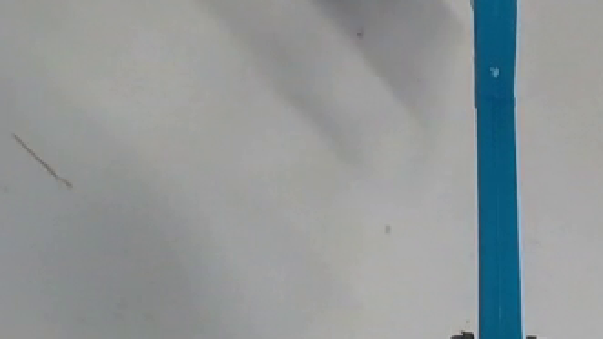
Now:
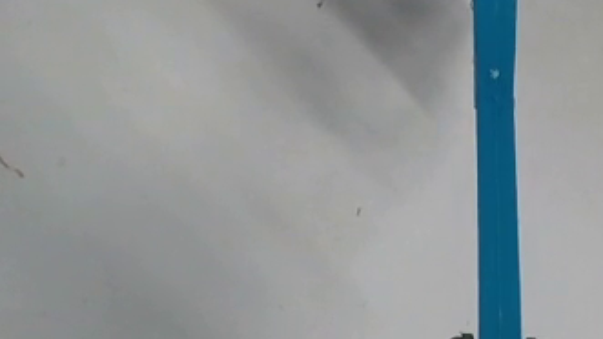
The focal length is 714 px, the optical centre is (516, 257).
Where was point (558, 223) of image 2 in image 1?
[576, 246]
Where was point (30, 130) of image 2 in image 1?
[80, 143]
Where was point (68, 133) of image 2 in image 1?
[116, 147]
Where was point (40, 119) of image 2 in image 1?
[91, 133]
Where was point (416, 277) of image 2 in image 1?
[439, 294]
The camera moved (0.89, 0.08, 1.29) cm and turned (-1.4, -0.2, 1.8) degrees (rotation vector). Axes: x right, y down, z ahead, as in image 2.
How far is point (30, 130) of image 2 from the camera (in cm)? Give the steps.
In image 1: (80, 143)
Lens distortion: too large to triangulate
Estimated depth: about 23.9 cm
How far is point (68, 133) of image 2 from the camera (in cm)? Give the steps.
In image 1: (116, 147)
Lens distortion: small
Corrected for the turn = (116, 147) rotated by (1.4, 0.2, -1.8) degrees = (114, 142)
Parallax in x = 114 - 68 = 46 px
Pixels from centre = 114 - 516 = -402 px
Depth = (focal length * move right - pixels from centre * move ahead) / parallax = (714 * 0.89 - (-402) * 1.29) / 46 = (635.46 - (-518.58)) / 46 = 1154.04 / 46 = 25.1 cm
